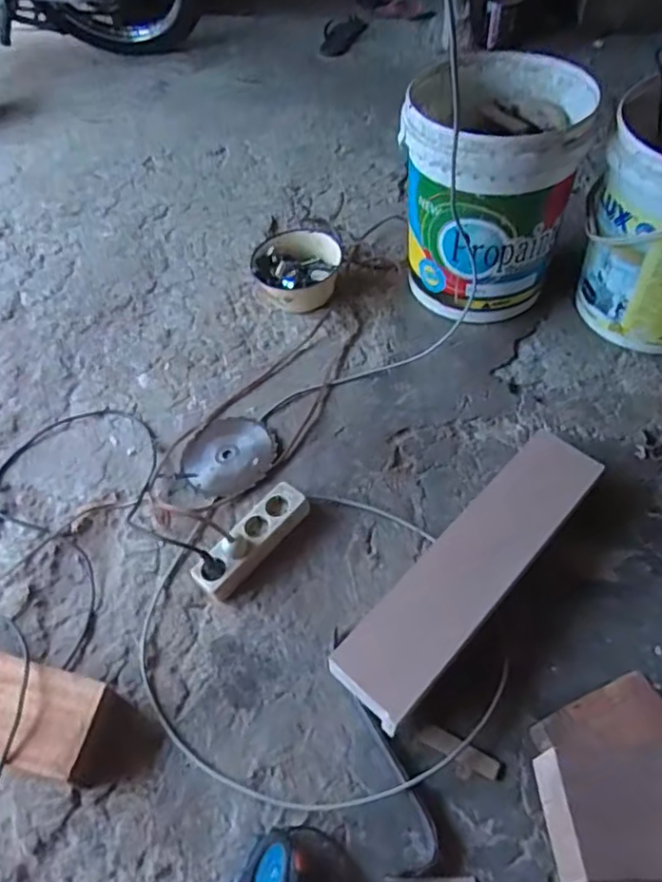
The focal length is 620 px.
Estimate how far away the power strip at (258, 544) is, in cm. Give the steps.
Endpoints: (202, 590), (300, 492)
True span: about 21.2 cm
Span in the image = sqrt((300 - 202)^2 + (590 - 492)^2) = 139 px
Distance = focal length * true span / span in the image = 620 * 21.2 / 139 = 94.6 cm
